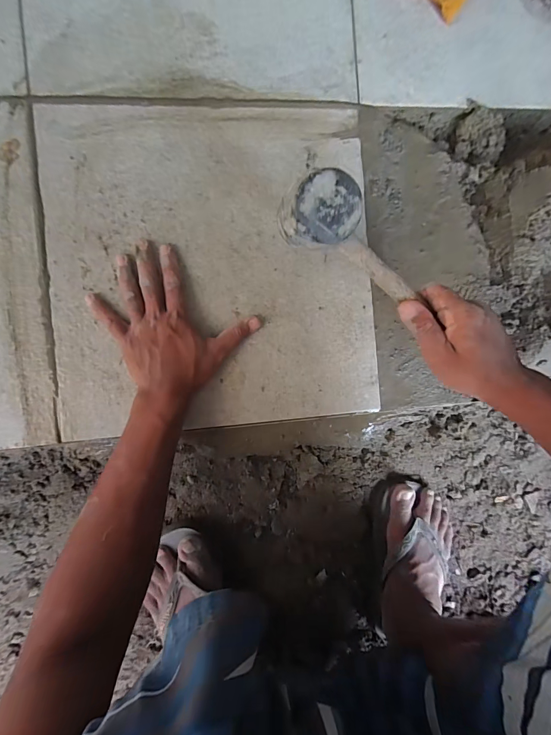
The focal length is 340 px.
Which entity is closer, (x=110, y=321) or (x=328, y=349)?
(x=110, y=321)

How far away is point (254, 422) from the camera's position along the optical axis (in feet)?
1.421

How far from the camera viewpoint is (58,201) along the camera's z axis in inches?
15.84

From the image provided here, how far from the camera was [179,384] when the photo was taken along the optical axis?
0.373 metres

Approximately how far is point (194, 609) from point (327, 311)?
34.5 cm

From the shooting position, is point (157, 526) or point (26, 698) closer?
point (26, 698)

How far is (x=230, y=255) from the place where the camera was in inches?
16.88

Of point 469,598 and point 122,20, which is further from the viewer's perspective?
point 469,598

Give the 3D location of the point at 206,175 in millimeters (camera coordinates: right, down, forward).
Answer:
(-86, -239, 425)

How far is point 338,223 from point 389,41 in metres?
0.384

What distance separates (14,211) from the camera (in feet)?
1.310

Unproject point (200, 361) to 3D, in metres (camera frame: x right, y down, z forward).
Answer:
(-0.085, -0.007, 0.390)

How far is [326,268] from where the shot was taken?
1.461 ft

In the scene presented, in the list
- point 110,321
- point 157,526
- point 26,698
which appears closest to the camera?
point 26,698

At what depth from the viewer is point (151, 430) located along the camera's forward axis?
13.64 inches

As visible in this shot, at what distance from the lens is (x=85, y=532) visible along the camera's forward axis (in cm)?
30.3

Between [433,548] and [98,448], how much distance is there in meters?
0.479

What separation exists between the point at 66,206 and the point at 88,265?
73 millimetres

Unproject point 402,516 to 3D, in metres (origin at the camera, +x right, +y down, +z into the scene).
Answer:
(0.182, 0.213, 0.487)

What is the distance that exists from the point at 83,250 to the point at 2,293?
0.103m

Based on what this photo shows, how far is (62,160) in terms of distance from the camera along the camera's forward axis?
1.326 feet

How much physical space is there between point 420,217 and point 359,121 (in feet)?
0.489

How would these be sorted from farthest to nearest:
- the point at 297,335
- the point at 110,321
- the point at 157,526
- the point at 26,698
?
the point at 297,335 → the point at 110,321 → the point at 157,526 → the point at 26,698
